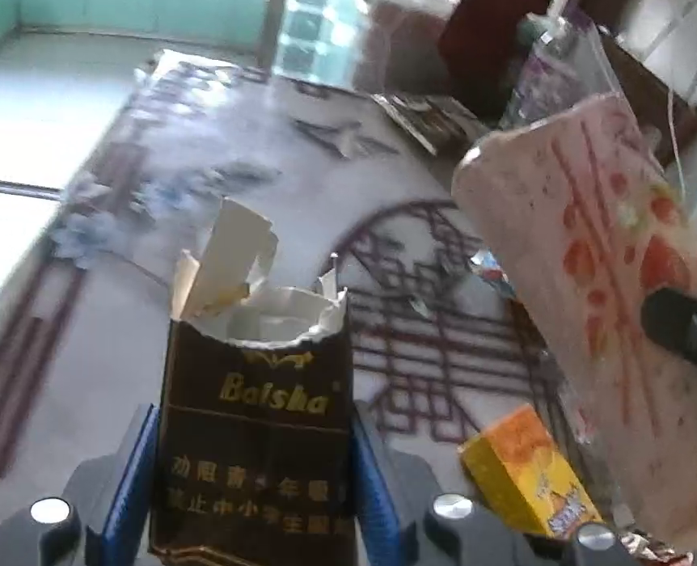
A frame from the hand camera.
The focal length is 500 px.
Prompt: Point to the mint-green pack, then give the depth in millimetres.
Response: No mint-green pack in view, so I can't say.

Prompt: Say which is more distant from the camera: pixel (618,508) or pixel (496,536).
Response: pixel (618,508)

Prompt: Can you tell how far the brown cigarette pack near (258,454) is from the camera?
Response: roughly 101 millimetres

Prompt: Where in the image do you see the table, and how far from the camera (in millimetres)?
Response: (112,235), 382 millimetres

